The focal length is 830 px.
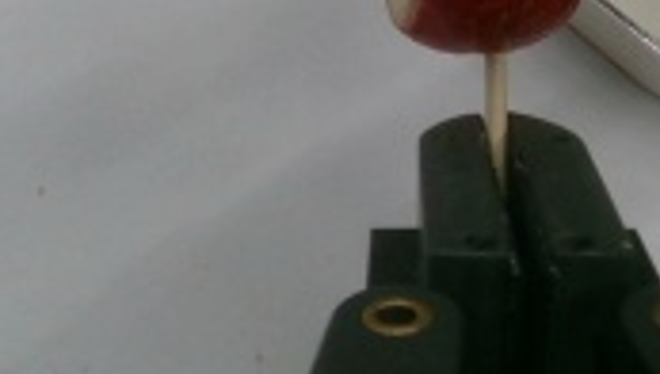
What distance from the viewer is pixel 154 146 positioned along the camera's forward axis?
0.158 m

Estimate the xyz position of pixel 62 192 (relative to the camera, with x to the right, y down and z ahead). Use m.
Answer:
(-0.047, 0.001, 0.153)

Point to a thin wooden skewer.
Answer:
[497,89]

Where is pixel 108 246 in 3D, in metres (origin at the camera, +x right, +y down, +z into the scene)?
(-0.038, 0.010, 0.148)

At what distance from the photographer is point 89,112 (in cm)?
16.2

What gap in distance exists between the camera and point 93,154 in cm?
15.7

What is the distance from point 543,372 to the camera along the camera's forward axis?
0.241 ft

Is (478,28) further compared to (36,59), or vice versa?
(36,59)

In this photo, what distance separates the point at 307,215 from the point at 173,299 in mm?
27

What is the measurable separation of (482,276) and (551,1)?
0.027 metres

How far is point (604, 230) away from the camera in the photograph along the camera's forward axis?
75 millimetres

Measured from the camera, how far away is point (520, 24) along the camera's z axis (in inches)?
3.06

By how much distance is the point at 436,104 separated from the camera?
0.536 feet

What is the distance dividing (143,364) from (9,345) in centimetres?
2.2

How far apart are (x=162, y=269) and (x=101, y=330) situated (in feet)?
0.045

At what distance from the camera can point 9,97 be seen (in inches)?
6.45
